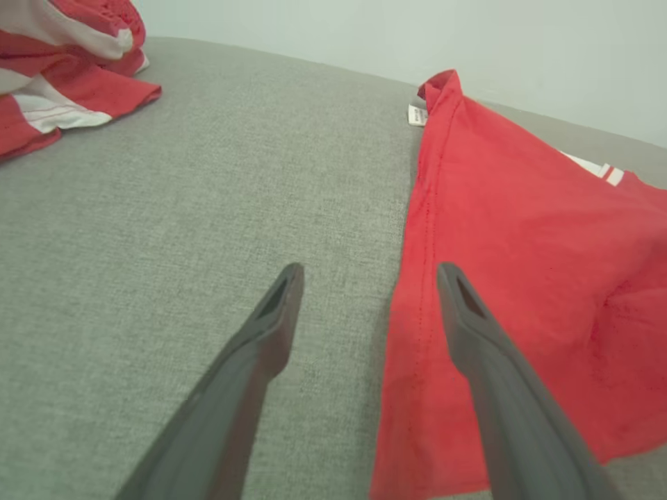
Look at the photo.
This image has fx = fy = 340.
The range from the camera to point (x=529, y=272) is 16.7 cm.
Of the pair point (x=81, y=281) and point (x=158, y=146), the one farther out is point (x=158, y=146).
Depth comparison of point (x=269, y=347) and point (x=181, y=350): the farther is point (x=181, y=350).
